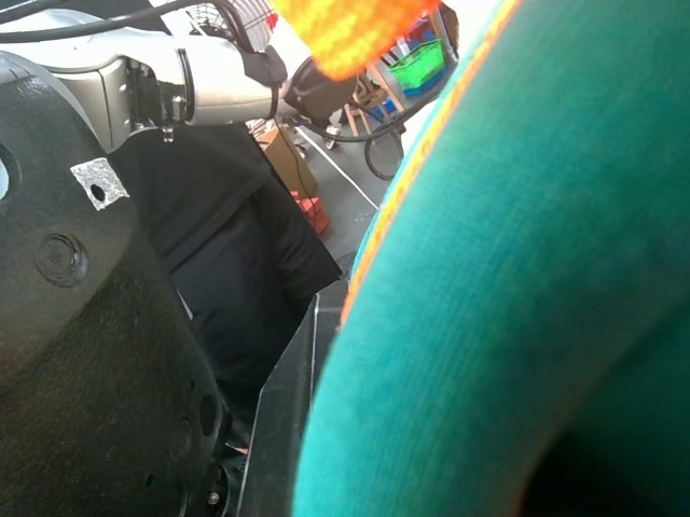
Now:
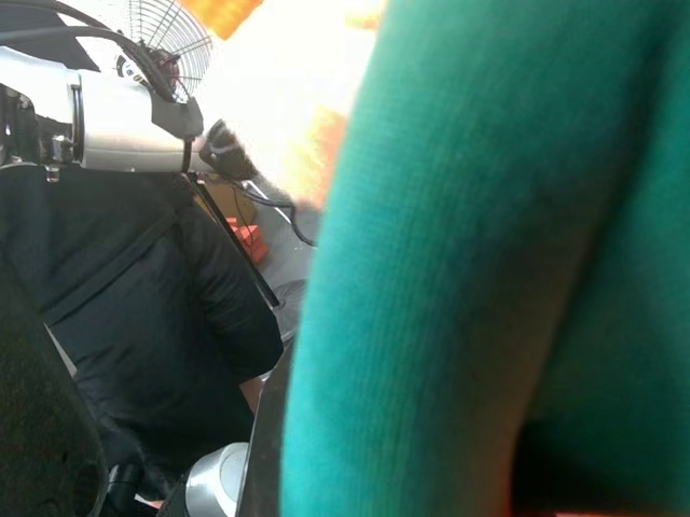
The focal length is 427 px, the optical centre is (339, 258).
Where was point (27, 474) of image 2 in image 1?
[169, 394]
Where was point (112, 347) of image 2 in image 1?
[201, 309]
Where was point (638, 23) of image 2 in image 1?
out of view
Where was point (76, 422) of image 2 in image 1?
[197, 358]
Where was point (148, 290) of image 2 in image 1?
[230, 258]
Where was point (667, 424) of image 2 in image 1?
out of view
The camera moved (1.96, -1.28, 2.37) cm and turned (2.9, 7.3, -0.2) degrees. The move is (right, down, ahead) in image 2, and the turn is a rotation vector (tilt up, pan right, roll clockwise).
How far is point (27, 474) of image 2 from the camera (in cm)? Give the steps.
Same point in image 1: (169, 394)
Lens distortion: small
Without the rotation = (169, 394) rotated by (-2.9, -7.3, 0.2) degrees = (98, 427)
Shift in x = 98 - 27 = 71 px
Pixels from centre = 98 - 339 = -241 px
Depth = (focal length * move right - pixels from centre * move ahead) / shift = (427 * 1.96 - (-241) * 2.37) / 71 = (836.92 - (-571.17)) / 71 = 1408.09 / 71 = 19.8 cm
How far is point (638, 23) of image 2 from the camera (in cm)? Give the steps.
Same point in image 1: out of view, so can't triangulate
Depth by eye ~ 5.0 cm
